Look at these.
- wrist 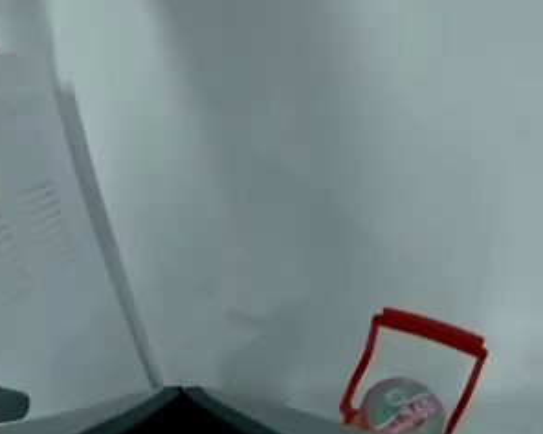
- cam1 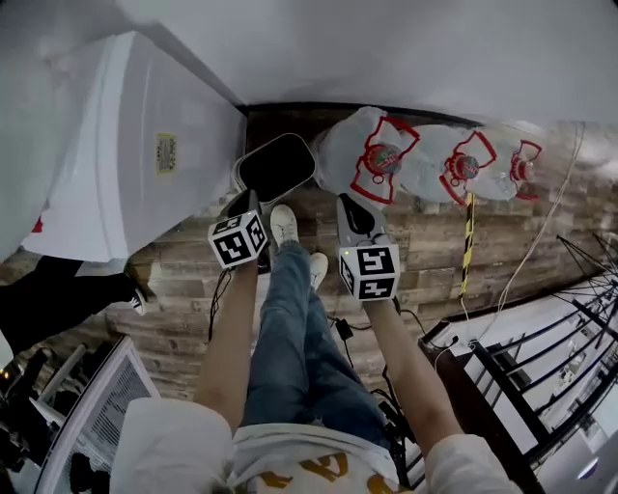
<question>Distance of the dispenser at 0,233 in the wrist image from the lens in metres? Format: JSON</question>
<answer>{"answer_m": 0.207}</answer>
